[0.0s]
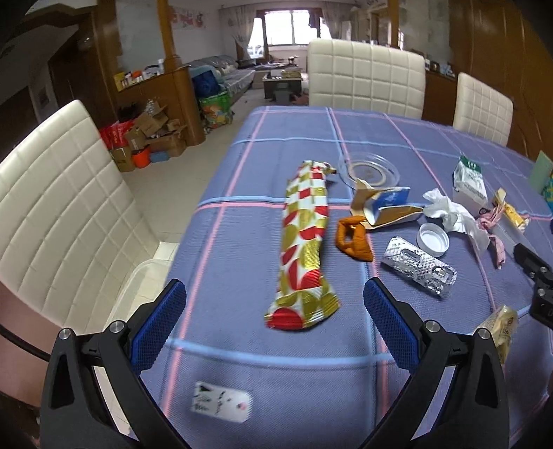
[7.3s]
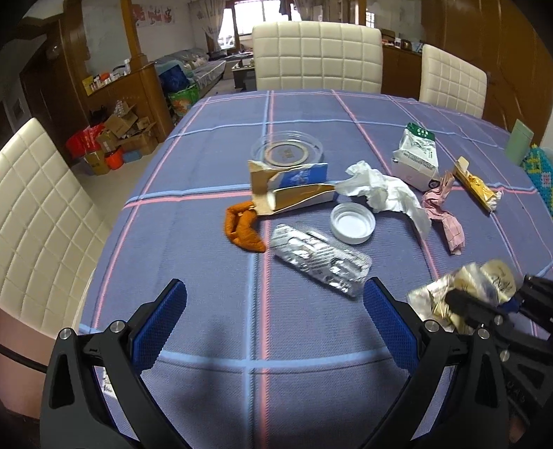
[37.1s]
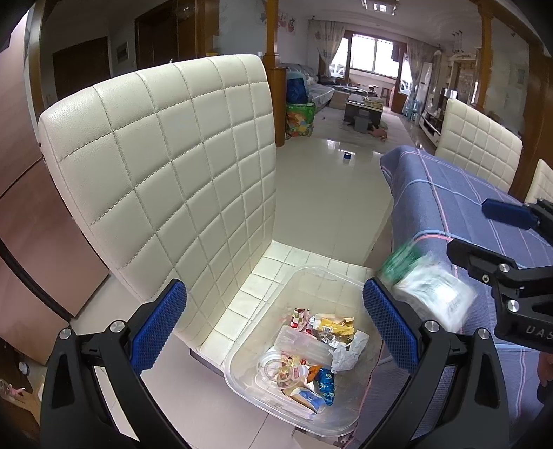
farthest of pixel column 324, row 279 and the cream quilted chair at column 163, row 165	Pixel column 324, row 279.
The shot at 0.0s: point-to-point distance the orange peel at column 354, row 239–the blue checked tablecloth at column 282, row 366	12.0 cm.
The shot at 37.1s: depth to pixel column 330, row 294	40.4 cm.
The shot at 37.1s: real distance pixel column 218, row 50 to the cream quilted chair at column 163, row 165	246.8 cm.
